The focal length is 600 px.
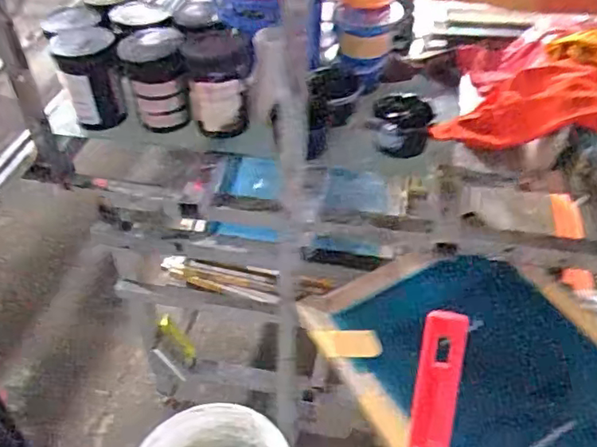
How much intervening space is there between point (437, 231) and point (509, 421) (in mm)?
318

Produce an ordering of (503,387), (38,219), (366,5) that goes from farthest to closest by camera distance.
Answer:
(38,219) → (366,5) → (503,387)

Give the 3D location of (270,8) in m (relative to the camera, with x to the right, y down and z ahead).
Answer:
(-0.049, -0.370, 1.038)

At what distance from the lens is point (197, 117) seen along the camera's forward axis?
1.059 m

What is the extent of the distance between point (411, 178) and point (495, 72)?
0.353 meters

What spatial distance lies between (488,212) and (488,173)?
0.079 m

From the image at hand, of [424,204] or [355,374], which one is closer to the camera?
[355,374]

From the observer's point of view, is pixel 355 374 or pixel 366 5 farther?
pixel 366 5

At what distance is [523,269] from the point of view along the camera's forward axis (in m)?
1.044

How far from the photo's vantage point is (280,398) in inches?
57.80

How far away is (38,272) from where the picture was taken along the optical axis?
2.005 m

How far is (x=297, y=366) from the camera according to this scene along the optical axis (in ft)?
4.829

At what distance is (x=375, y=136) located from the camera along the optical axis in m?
1.038

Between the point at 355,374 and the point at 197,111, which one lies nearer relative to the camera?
the point at 355,374

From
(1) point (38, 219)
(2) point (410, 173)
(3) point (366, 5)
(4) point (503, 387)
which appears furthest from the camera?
(1) point (38, 219)

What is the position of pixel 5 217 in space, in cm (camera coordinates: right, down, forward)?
(-98.4, -2.0, 202.6)

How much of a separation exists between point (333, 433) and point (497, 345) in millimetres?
587

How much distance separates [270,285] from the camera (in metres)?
1.480

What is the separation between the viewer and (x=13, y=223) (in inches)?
79.67

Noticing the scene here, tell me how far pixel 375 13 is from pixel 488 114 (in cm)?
31.1

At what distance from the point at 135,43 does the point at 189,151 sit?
0.205 m

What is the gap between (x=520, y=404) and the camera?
2.984ft

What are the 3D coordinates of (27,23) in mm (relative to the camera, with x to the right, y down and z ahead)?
(-490, -362, 1092)
